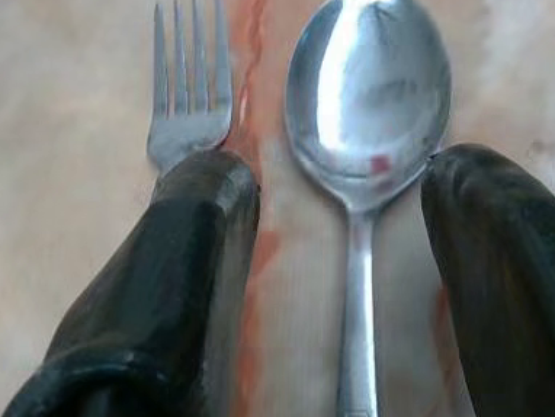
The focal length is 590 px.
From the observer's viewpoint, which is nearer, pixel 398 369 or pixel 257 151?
pixel 398 369

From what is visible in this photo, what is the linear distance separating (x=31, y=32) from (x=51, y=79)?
0.097ft

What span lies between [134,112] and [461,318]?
10.2cm

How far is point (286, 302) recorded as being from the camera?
0.115 meters

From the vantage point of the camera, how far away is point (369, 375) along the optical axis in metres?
0.101

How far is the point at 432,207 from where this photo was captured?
10.9cm

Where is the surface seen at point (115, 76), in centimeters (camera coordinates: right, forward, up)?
(-4.5, 16.9, 3.7)

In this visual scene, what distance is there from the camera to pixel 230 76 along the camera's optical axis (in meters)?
0.155

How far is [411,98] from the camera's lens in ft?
0.435

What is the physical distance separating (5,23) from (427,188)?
163mm

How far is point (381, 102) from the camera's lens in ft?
0.433

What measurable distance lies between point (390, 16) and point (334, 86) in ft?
0.073

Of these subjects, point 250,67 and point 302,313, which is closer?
point 302,313

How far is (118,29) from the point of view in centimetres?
18.4

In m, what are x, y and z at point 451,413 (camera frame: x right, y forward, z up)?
(0.029, 0.096, -0.034)

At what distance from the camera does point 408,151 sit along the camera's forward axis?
0.129m

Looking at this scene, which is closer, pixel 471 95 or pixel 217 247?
pixel 217 247

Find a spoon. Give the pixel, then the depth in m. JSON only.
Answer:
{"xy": [365, 99], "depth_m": 0.132}
